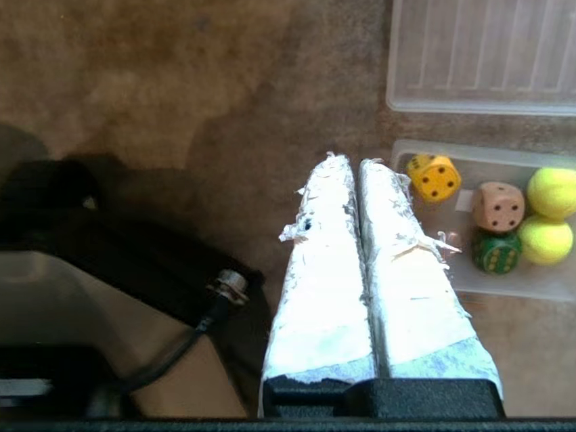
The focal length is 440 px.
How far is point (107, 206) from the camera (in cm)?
60.4
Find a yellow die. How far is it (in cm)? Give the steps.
Location: (433, 174)
Endpoints: (420, 154), (448, 198)
Size in pixels = sqrt((448 - 420)^2 + (198 - 154)^2) = 52 px
True size: about 6.2 cm
Distance = focal length * true size / size in pixels = 440 * 6.2 / 52 = 52.5 cm
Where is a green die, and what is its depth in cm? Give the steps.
Location: (496, 248)
Endpoints: (496, 273), (497, 234)
Size in pixels = sqrt((497 - 496)^2 + (273 - 234)^2) = 39 px
True size: about 5.3 cm
Distance = focal length * true size / size in pixels = 440 * 5.3 / 39 = 59.8 cm
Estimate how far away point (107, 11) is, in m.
0.50
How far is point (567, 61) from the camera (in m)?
0.51
